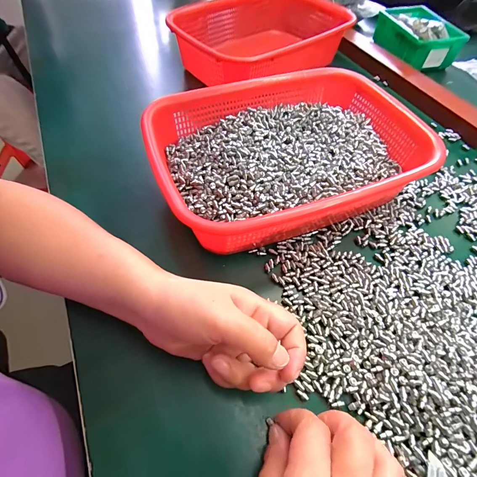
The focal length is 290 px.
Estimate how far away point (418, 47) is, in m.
0.526
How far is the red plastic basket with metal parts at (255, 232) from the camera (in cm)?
33.0
